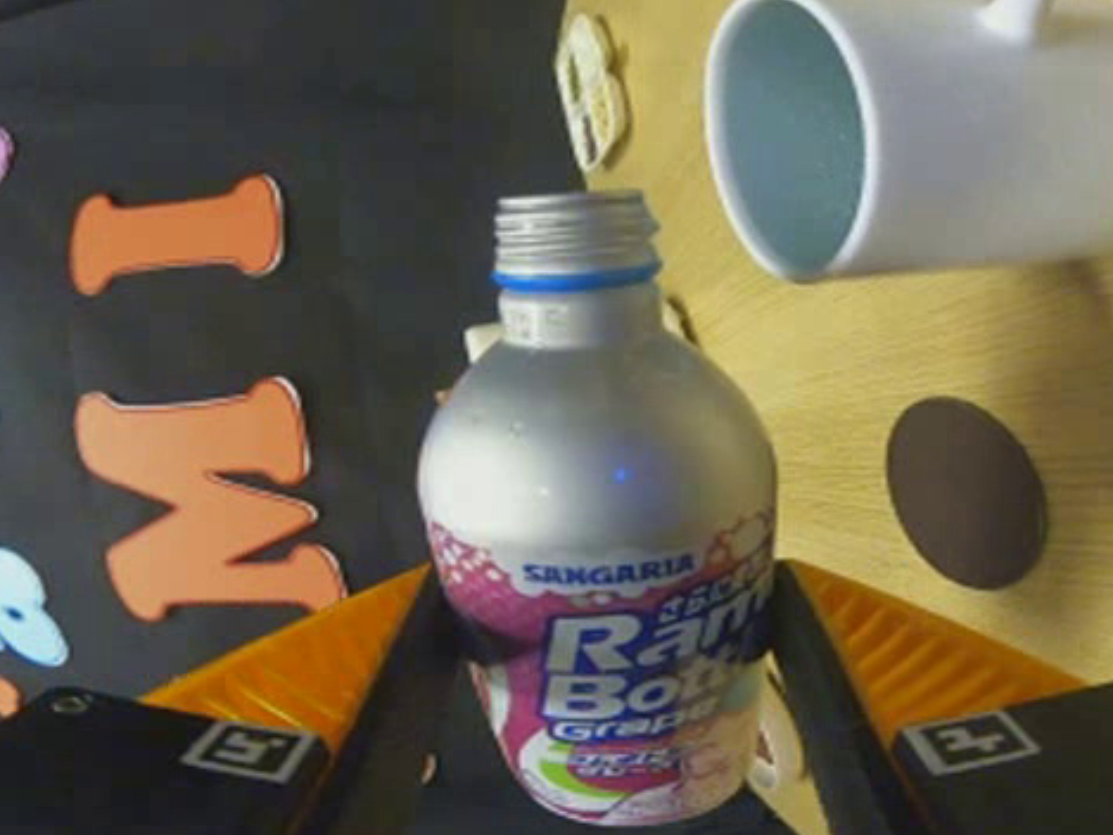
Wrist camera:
**To get to the dark round coaster located at (962, 480) in this view, which way must the bottle slide, left or right?**
right

**Judging by depth from the camera, is the dark round coaster located at (962, 480) closer or farther than the bottle?**
farther

**Robot gripper fingers open to 13 cm: is the bottle too wide to fit between them?**
No

